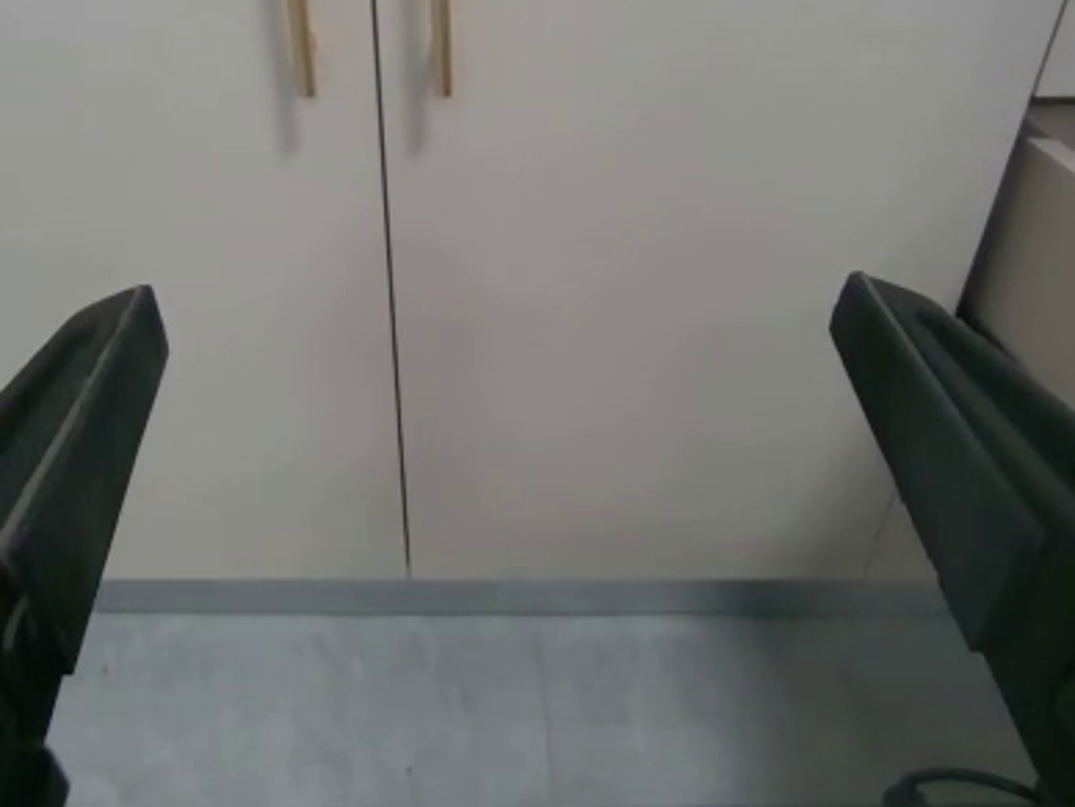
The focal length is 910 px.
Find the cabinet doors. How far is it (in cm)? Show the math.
Position in the image: (664, 172)
Edges: (391, 210), (987, 210)
Apparent span = 987 - 391 = 596 px
True span ≈ 38.9 cm
Distance = focal length * true span / apparent span = 910 * 38.9 / 596 = 59.4 cm
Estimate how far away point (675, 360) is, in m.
0.66
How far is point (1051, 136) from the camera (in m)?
0.56
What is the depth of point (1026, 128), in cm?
56.3
